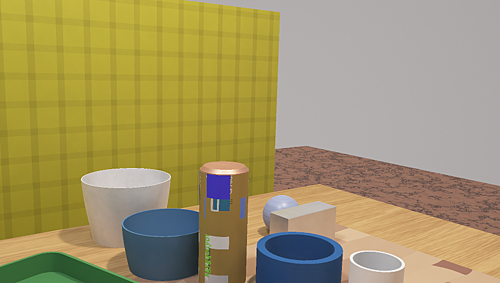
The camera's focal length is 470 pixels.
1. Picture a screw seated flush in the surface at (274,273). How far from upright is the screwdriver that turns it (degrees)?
90
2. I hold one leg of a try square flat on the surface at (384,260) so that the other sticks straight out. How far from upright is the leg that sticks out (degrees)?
90
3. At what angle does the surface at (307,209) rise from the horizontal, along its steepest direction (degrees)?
0
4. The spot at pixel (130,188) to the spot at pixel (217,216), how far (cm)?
16
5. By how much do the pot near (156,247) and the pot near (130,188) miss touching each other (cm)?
1
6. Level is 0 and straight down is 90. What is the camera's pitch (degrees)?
9
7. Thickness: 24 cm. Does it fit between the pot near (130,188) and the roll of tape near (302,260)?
Nope.
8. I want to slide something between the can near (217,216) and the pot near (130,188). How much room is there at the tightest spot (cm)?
11
